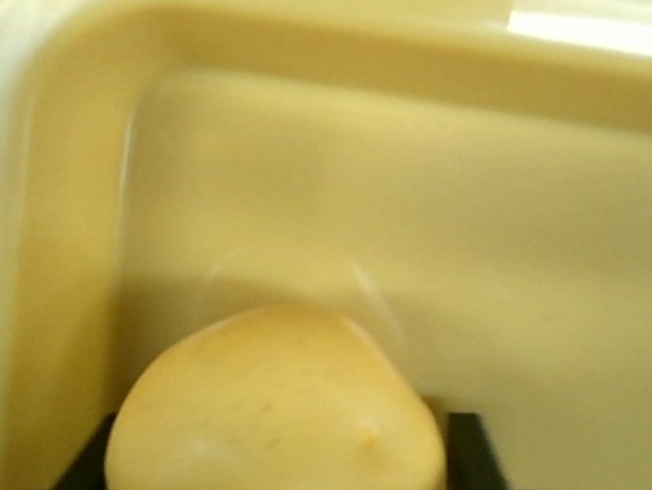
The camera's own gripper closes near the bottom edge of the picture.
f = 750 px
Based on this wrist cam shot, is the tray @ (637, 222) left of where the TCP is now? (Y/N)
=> N
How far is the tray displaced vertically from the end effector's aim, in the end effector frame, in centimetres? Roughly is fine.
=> up 6 cm
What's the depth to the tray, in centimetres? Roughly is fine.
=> 16 cm
